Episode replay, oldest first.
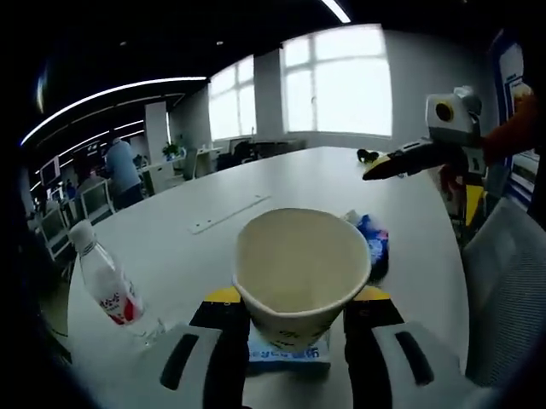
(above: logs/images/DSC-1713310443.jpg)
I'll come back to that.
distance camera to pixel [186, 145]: 486.7 centimetres.
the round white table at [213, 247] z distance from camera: 35.1 centimetres.
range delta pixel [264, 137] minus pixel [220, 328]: 305.1 centimetres.
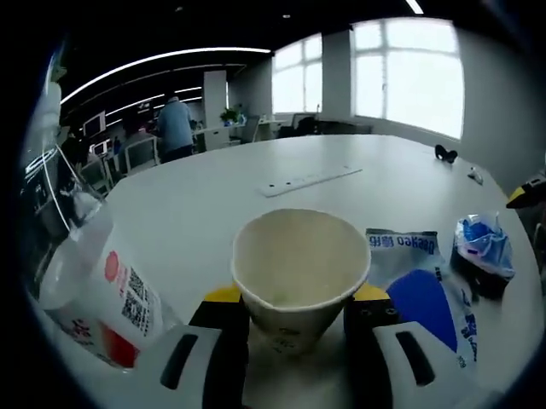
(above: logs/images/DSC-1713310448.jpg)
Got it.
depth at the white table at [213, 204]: 29.4 centimetres.
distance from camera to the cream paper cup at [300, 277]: 11.6 centimetres.
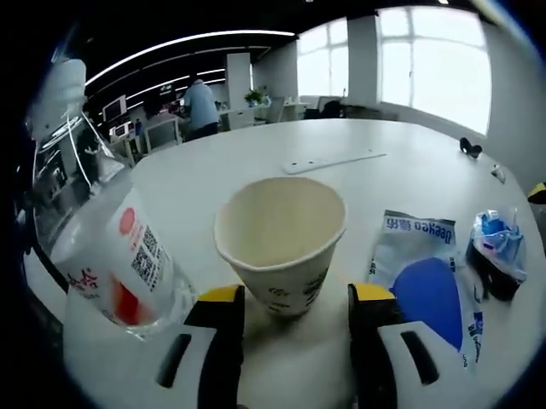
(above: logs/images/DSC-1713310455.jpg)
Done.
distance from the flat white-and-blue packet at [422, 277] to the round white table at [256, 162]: 35.5 centimetres.
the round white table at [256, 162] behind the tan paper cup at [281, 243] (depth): 24.7 centimetres.
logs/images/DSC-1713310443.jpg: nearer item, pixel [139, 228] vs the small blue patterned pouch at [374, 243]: The small blue patterned pouch at [374, 243].
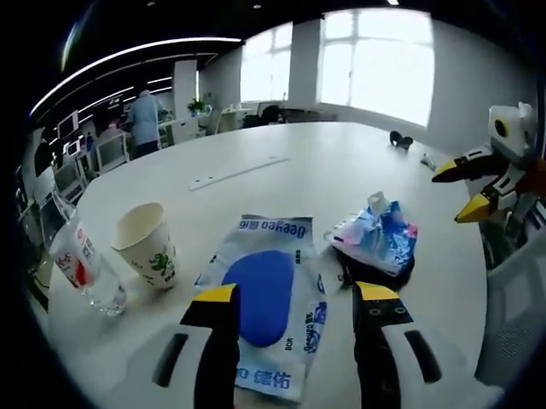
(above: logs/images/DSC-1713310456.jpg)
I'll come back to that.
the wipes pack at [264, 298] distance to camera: 15.8 centimetres.
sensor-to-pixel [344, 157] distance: 56.5 centimetres.
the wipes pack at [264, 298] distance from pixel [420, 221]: 31.6 centimetres.
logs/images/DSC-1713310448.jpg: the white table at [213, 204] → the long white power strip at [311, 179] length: 20.9 centimetres.
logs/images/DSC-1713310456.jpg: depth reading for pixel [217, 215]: 28.2 centimetres.
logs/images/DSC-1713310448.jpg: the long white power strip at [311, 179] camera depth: 38.5 centimetres.
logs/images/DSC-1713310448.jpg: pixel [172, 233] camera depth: 22.3 centimetres.
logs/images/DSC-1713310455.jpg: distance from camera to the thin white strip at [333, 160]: 36.7 centimetres.
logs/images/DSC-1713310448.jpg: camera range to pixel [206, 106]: 428.1 centimetres.
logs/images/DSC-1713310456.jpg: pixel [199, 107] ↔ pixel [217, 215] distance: 351.3 centimetres.
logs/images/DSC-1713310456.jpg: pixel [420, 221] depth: 28.9 centimetres.
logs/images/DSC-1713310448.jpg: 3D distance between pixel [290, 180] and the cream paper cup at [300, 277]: 28.8 centimetres.
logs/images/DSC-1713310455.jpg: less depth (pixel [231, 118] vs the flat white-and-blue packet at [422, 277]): The flat white-and-blue packet at [422, 277].
